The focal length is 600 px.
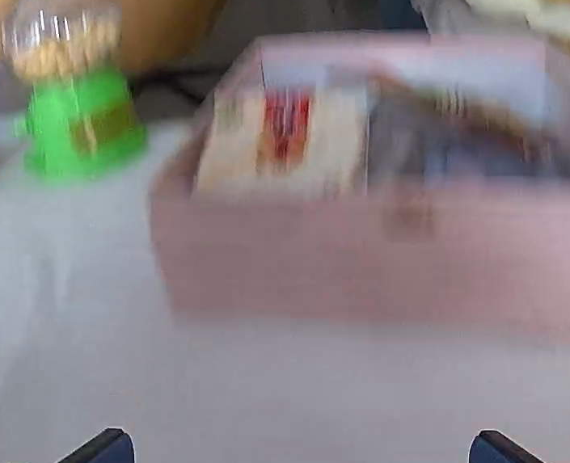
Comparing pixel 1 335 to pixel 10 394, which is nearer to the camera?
pixel 10 394

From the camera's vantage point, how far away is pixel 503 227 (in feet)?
0.721

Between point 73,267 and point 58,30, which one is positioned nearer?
point 73,267

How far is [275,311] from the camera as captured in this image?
0.265 meters

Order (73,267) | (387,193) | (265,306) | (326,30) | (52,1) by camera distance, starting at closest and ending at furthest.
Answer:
(387,193) < (265,306) < (73,267) < (52,1) < (326,30)

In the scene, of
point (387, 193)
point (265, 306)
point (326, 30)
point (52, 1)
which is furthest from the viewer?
point (326, 30)

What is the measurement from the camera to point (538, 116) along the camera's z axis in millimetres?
379

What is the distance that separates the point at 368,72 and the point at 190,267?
0.668 feet

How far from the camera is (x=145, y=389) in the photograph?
0.246 meters

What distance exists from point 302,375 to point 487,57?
0.824ft

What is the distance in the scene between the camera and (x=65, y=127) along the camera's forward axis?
15.96 inches

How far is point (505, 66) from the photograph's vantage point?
0.372m

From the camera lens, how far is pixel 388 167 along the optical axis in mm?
284

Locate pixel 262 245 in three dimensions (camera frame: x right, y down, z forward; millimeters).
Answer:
(-9, 6, 247)

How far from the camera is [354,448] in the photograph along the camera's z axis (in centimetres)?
20.9

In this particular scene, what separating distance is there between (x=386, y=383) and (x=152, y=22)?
4.861ft

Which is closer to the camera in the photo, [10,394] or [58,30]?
[10,394]

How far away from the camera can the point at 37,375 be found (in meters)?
0.258

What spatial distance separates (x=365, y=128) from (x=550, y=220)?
0.102 meters

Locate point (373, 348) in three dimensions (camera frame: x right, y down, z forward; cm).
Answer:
(3.8, 4.9, 25.0)

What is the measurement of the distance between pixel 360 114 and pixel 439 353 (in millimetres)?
118

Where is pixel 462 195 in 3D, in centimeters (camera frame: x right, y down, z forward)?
(6.6, -1.4, 21.8)

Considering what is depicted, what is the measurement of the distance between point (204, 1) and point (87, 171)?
1304 millimetres
